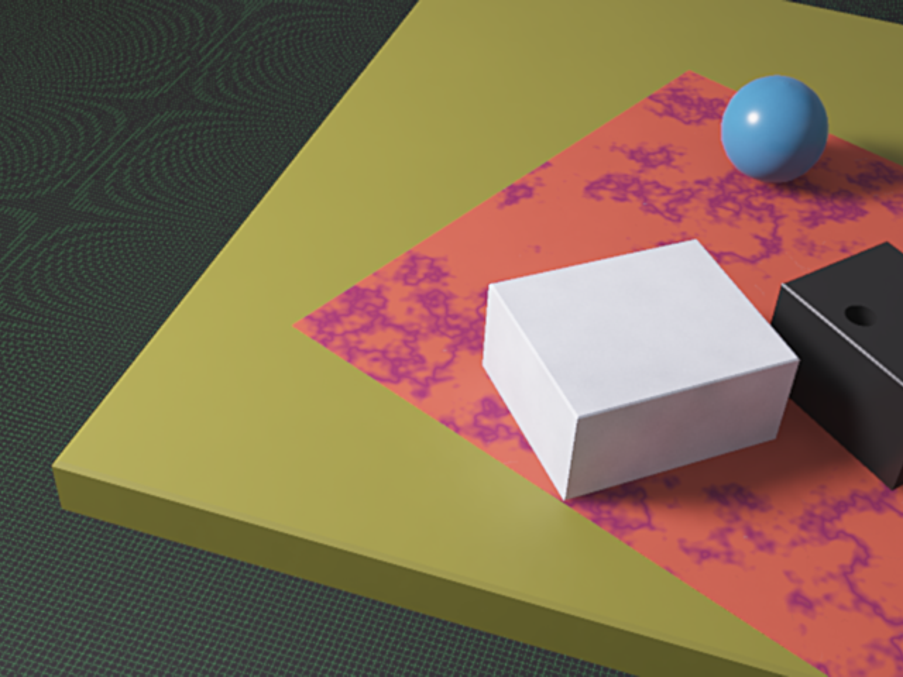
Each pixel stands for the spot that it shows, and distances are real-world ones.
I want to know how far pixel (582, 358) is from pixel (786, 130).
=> approximately 8.7 in
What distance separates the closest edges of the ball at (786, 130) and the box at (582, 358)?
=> approximately 4.4 in
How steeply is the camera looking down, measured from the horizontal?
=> approximately 42 degrees
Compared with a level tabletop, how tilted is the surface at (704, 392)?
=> approximately 89 degrees
